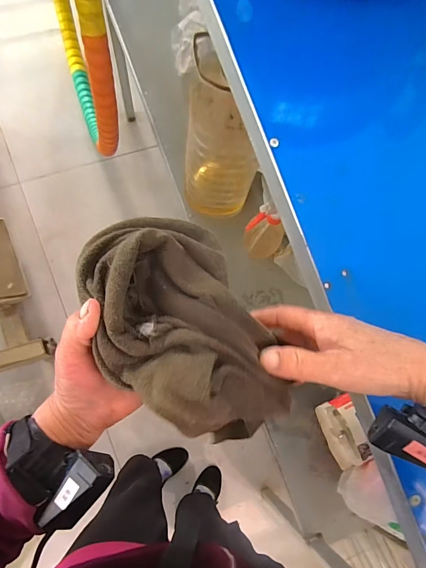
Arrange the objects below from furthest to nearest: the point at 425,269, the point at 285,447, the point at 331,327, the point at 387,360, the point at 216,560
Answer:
the point at 285,447 > the point at 425,269 > the point at 216,560 > the point at 331,327 > the point at 387,360

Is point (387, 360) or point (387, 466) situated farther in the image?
point (387, 466)

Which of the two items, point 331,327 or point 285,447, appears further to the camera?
point 285,447

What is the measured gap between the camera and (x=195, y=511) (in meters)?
0.887

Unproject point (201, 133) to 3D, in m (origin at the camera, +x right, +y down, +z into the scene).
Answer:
(-0.019, -0.235, 0.676)

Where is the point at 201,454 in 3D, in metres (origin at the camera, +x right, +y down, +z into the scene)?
(-0.037, 0.582, 1.073)

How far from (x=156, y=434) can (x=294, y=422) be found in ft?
1.775

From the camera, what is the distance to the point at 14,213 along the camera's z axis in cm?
129.0

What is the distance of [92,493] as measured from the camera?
240mm

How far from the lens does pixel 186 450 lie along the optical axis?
106.3 cm

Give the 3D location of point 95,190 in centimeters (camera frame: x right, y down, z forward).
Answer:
(-42.5, -30.0, 138.2)

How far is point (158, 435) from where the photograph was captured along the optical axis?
3.552 ft

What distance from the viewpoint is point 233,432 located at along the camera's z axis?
1.059 ft

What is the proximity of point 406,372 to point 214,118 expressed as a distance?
0.548 meters

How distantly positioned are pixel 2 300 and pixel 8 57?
0.900 metres

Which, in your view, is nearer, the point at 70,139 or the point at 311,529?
the point at 311,529

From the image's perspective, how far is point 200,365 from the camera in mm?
212

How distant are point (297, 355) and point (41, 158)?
1.409m

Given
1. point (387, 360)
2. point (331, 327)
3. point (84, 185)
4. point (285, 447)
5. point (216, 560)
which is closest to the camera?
point (387, 360)

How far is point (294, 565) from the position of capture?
37.80 inches

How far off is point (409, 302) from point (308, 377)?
534 mm

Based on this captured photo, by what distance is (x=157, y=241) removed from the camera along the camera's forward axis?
0.243 metres

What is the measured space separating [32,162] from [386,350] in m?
1.445
